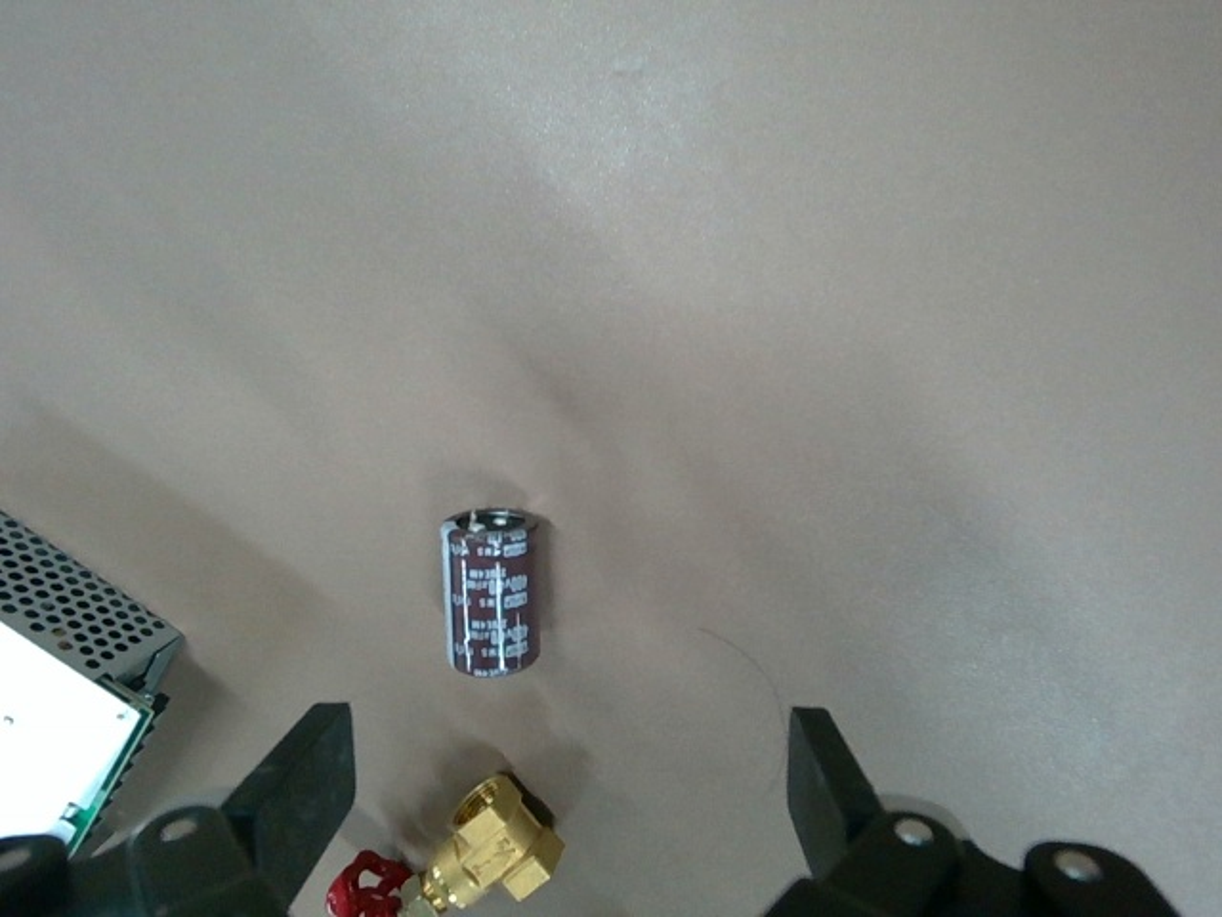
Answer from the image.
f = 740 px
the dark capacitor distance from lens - 8.7 in
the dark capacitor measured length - 2.0 in
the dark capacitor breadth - 1.1 in
